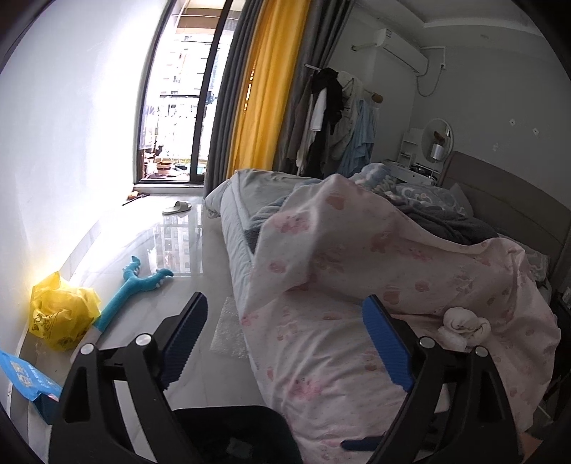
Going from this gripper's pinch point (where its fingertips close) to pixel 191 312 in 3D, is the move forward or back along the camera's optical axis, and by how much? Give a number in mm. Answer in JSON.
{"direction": "back", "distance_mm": 39}

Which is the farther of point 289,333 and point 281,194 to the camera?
point 281,194

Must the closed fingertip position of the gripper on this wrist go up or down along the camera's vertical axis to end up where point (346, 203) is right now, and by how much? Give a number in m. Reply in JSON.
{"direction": "up", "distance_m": 0.088}

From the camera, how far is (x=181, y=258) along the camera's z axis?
1081 mm

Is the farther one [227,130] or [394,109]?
[394,109]

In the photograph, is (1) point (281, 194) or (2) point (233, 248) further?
(1) point (281, 194)

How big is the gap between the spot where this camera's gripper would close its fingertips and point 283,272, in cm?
20.4

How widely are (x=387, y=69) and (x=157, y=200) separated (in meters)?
2.839

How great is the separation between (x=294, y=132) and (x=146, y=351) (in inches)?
74.49

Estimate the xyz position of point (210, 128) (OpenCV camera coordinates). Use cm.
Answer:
(-72.3, -105.4, 187.4)

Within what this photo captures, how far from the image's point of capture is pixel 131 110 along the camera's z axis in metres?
1.323

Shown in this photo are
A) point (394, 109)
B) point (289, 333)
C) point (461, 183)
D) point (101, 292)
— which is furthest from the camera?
point (394, 109)

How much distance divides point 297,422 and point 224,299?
27.86 inches

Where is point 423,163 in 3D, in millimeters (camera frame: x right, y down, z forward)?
(1613, -852, 2076)

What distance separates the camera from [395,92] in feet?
6.417

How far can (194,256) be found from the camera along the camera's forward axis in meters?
1.119

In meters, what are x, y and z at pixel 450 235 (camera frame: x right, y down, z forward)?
(0.422, -0.002, 0.438)

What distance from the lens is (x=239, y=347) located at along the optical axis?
2.254ft

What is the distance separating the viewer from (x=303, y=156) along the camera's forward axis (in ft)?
5.812

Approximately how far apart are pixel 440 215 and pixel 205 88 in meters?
2.109

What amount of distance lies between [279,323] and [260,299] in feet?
0.167

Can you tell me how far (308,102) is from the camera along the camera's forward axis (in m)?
1.576

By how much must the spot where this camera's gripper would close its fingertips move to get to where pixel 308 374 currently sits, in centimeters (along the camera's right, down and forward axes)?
(3.3, 15.3, 12.6)

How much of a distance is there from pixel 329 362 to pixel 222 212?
2.980 feet

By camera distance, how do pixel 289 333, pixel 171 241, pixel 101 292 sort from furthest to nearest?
pixel 171 241, pixel 101 292, pixel 289 333

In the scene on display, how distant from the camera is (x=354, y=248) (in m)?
0.345

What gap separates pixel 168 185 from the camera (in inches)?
74.15
